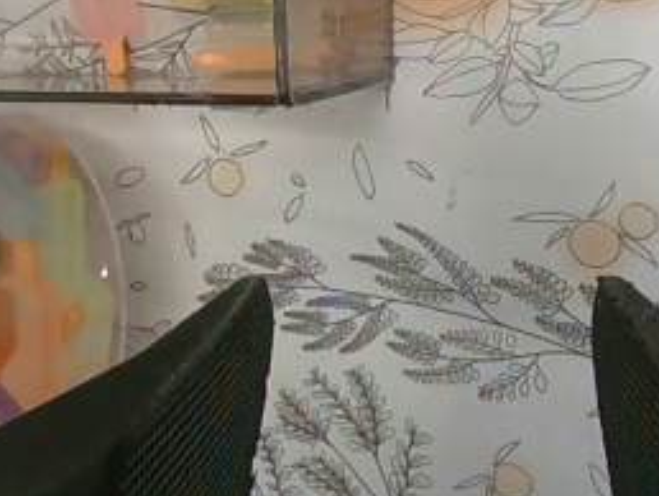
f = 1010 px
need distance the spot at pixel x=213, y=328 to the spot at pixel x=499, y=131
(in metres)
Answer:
About 0.118 m.
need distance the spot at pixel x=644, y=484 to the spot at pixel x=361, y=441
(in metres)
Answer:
About 0.143 m.
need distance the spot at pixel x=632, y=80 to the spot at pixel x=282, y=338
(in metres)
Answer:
About 0.103 m.
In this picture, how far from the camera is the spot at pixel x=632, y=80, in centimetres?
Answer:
About 21.1 cm.
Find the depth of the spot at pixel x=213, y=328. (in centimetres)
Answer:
It's about 12.2 cm away.
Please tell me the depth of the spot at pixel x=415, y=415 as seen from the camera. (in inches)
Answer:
About 9.5 in from the camera.
